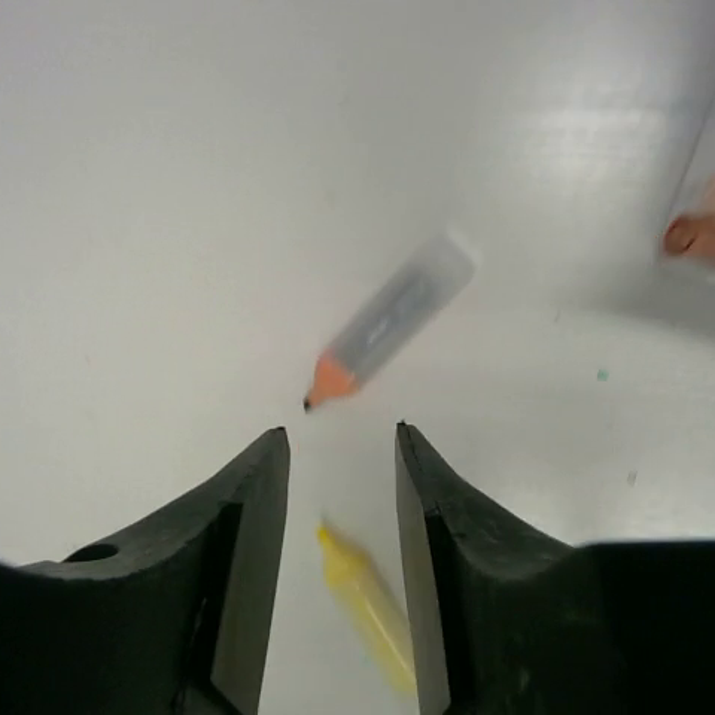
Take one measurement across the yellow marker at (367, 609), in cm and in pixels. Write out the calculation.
Actual size: about 2.1 cm
Endpoints: (352, 619), (389, 596)
Size in pixels = sqrt((389 - 352)^2 + (619 - 596)^2) = 44 px
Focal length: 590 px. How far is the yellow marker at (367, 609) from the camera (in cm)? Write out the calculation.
Distance from the camera = focal length * actual size / size in pixels = 590 * 2.1 / 44 = 28.2 cm
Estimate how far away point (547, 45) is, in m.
0.231
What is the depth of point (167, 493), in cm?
31.9
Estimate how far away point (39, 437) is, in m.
0.342
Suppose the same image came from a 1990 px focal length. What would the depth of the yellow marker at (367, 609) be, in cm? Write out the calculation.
Distance from the camera = focal length * actual size / size in pixels = 1990 * 2.1 / 44 = 95.0 cm
